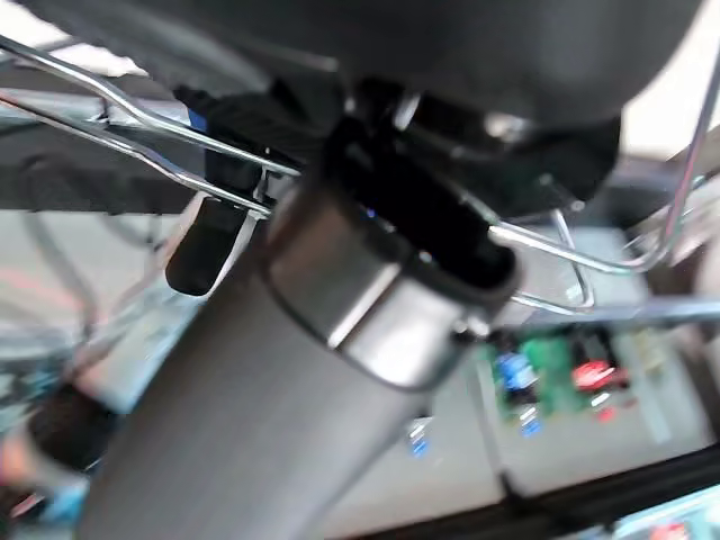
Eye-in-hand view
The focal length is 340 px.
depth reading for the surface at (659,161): 1.089 meters
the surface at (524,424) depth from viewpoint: 0.944 meters
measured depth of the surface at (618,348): 1.084 meters
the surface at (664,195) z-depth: 1.039 meters
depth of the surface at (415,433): 0.853 meters
